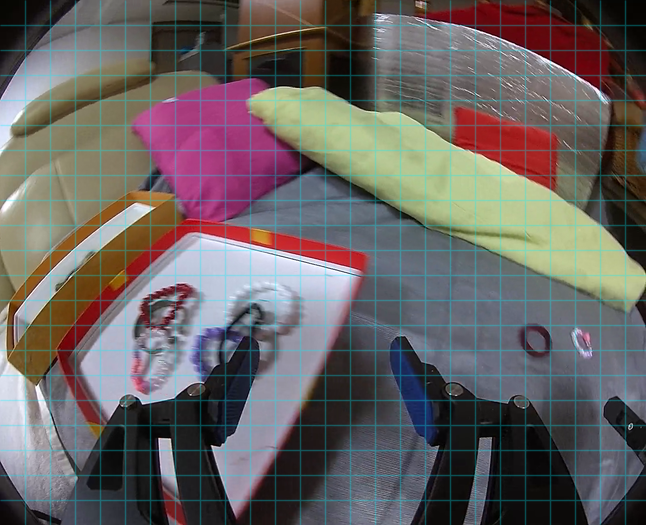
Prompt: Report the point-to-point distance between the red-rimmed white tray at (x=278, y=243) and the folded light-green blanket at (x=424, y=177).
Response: 9.3 in

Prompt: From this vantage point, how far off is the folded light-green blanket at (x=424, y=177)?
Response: 12.8 in

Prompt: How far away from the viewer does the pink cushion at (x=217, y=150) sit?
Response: 13.9 in

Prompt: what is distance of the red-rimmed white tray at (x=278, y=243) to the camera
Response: 10.6 in

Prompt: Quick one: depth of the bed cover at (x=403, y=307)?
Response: 9.4 in

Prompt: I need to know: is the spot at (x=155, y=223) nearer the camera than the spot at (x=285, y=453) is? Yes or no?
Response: No

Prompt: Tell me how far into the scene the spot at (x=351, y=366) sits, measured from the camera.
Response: 7.5 in

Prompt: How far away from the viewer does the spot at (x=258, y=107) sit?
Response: 14.2 in

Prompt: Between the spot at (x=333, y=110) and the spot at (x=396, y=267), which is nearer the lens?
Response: The spot at (x=396, y=267)

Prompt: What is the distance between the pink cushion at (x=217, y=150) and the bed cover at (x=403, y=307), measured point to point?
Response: 14.7 in

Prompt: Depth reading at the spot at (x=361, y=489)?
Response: 4.6 in

